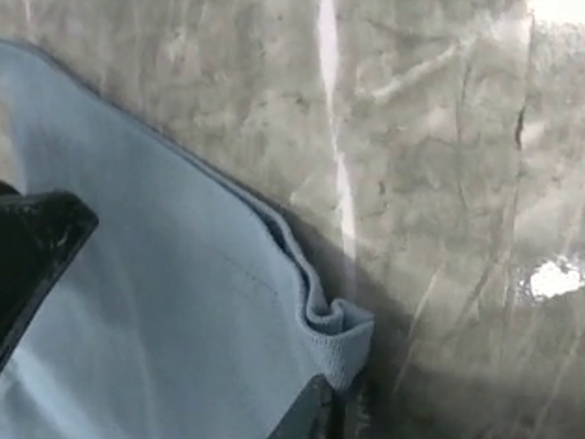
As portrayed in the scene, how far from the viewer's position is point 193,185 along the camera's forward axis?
0.177m

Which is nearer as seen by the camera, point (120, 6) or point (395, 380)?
point (395, 380)

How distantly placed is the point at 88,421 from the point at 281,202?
0.460 feet

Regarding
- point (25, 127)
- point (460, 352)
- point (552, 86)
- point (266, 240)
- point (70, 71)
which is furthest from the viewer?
point (25, 127)

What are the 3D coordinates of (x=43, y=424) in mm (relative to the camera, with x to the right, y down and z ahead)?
(-94, 79, 283)

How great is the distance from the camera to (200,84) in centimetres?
17.1

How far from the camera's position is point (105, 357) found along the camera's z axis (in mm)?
237

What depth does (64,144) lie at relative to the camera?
226 mm

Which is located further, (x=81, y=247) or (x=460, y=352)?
(x=81, y=247)

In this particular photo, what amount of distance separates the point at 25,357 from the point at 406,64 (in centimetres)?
21.4

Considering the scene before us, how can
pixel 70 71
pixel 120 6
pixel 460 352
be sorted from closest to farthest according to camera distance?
pixel 460 352, pixel 120 6, pixel 70 71

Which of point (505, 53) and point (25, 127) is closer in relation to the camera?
point (505, 53)

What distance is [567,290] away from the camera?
0.107m

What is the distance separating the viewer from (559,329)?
0.357 feet

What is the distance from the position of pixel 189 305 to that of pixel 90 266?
0.053m

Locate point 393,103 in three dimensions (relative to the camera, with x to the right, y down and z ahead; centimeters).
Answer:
(1.7, -2.0, 12.7)

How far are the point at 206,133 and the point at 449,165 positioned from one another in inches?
2.77

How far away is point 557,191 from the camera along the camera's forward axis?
0.105 m

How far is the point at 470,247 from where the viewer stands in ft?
0.394

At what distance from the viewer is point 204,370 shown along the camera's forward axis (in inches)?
7.45

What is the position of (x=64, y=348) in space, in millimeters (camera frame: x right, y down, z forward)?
(-78, 45, 258)

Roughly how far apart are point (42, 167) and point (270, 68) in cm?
11.8

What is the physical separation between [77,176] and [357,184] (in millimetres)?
113
